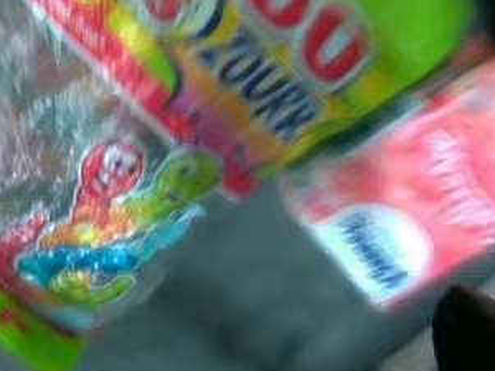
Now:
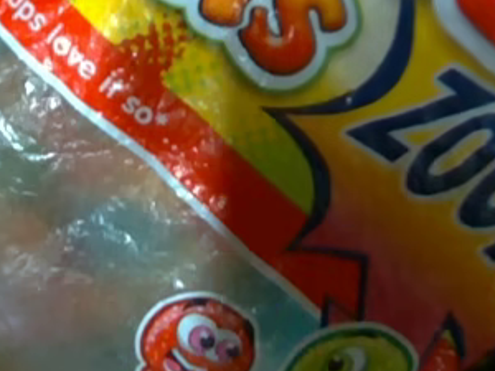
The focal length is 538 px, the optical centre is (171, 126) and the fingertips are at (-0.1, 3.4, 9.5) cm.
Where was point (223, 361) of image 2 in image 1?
[125, 175]
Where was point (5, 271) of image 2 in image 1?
[1, 131]
